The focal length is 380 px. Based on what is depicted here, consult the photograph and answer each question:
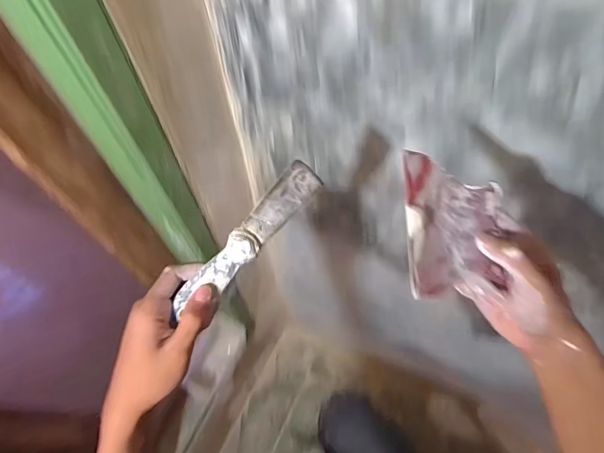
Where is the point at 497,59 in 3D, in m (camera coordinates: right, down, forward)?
(0.184, -0.157, 0.362)

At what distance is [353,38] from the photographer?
40.6cm

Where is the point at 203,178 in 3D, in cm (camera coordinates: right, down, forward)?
(-15.7, -7.6, 60.9)

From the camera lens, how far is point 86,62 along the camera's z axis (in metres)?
0.349

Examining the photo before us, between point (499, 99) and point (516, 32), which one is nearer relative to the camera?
point (516, 32)

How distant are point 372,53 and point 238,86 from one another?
0.213 meters

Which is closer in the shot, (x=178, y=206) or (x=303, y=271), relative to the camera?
(x=178, y=206)

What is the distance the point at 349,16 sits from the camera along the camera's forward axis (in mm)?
386

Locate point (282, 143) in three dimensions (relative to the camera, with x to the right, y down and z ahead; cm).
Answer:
(-3.1, -13.4, 61.9)

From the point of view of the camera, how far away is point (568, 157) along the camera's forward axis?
414 millimetres

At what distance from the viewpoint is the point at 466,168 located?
0.485 m

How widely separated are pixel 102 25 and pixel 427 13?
0.964 feet

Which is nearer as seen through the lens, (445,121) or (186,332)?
(186,332)

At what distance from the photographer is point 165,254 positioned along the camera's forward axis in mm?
710

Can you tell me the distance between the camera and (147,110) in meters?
0.433

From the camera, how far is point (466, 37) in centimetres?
35.4

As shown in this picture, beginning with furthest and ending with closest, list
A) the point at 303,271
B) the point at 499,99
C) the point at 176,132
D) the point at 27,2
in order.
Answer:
the point at 303,271 → the point at 176,132 → the point at 499,99 → the point at 27,2

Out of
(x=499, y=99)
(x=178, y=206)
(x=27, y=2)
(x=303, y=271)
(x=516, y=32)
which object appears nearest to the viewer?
(x=27, y=2)

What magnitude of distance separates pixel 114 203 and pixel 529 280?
1.752 ft

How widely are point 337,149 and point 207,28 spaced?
0.772 feet

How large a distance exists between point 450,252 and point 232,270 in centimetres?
19.4

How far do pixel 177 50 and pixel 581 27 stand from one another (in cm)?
39.1

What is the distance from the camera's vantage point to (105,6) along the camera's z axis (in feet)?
1.106
